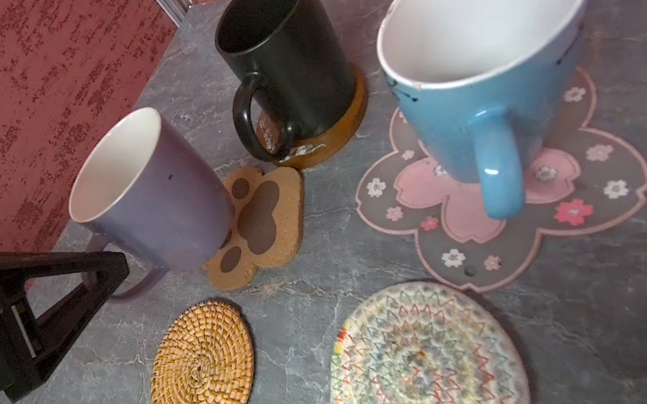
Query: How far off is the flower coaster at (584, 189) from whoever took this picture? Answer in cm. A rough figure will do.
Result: approx. 23 cm
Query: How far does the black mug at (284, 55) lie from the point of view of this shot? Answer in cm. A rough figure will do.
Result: approx. 26 cm
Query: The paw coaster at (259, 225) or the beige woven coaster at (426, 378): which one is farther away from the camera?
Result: the paw coaster
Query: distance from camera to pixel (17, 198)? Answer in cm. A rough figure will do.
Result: approx. 47 cm
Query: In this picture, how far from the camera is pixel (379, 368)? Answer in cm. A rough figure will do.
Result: approx. 22 cm
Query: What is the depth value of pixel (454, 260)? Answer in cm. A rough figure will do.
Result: approx. 24 cm
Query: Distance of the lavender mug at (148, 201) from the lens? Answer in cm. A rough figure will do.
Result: approx. 20 cm
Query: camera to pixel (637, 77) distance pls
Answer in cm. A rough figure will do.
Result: approx. 25 cm
